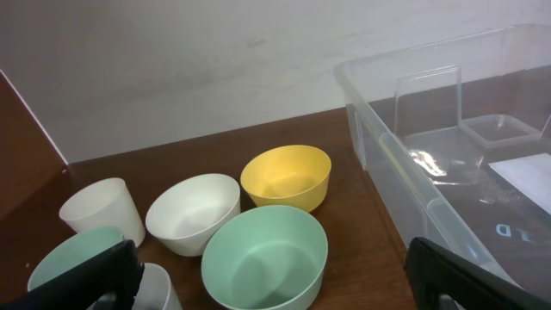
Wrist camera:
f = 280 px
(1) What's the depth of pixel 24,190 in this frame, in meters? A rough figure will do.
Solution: Approximately 0.58m
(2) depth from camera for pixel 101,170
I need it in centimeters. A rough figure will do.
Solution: Approximately 61cm
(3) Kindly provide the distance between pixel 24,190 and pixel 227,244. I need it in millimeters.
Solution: Approximately 554mm
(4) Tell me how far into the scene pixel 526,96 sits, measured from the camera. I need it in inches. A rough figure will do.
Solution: Approximately 16in
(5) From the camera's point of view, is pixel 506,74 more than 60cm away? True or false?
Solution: False
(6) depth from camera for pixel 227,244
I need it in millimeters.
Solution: Approximately 293mm
